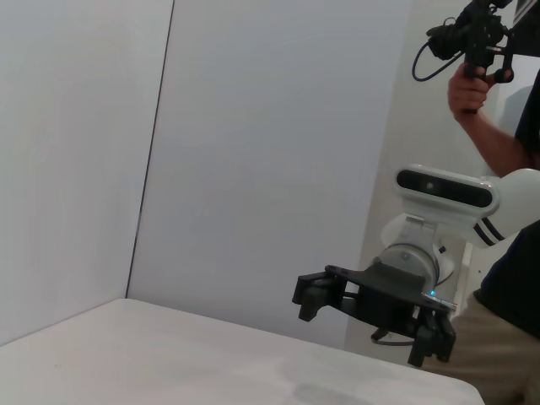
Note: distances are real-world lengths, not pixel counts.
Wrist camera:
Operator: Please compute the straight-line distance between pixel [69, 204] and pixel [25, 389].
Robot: 244 millimeters.
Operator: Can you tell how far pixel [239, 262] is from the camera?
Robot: 854 millimeters.
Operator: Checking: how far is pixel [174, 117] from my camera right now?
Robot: 841 millimeters.
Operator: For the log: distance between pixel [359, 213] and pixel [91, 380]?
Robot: 458 millimeters.
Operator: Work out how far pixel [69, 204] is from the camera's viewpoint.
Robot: 687 millimeters.
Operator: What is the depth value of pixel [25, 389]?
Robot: 537 millimeters.
